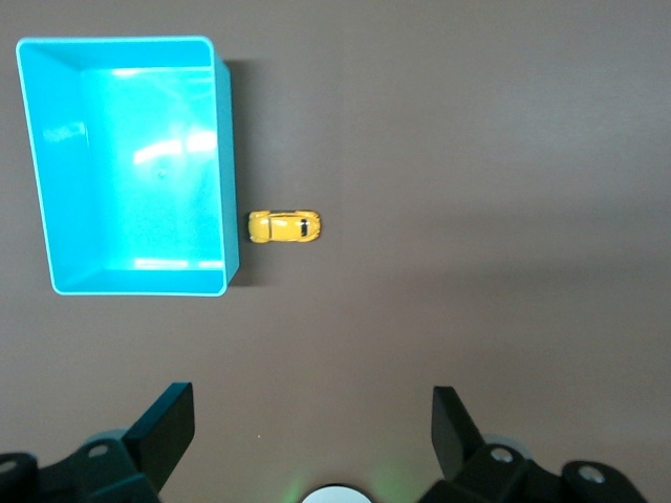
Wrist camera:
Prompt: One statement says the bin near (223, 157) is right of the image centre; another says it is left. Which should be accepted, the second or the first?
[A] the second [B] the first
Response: A

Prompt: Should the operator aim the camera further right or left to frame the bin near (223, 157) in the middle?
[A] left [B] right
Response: A

